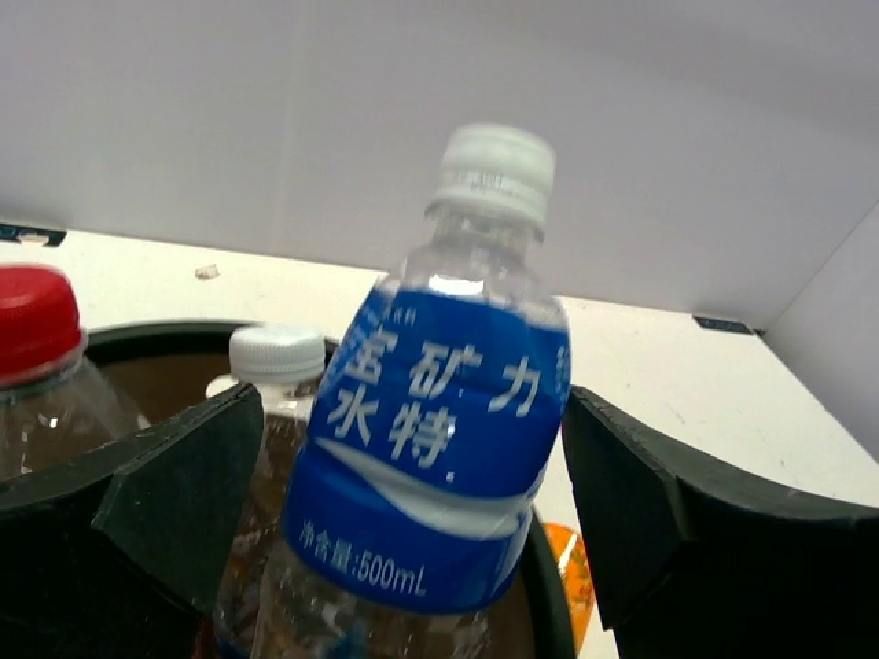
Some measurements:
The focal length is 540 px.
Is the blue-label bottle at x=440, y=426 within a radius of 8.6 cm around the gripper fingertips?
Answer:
Yes
